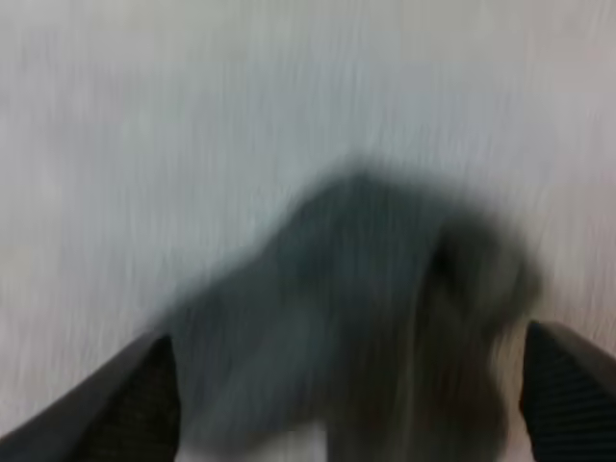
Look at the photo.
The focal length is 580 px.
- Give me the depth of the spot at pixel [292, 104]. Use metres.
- Roughly 0.338 metres from the viewpoint.
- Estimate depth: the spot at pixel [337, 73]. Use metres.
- Maybe 0.334 metres.
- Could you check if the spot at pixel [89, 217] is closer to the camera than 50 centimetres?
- yes
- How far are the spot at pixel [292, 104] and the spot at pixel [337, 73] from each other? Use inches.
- I'd say 1.2 inches.
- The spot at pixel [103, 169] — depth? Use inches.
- 14.5 inches from the camera.
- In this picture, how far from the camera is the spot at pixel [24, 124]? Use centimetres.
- 39.7 centimetres.
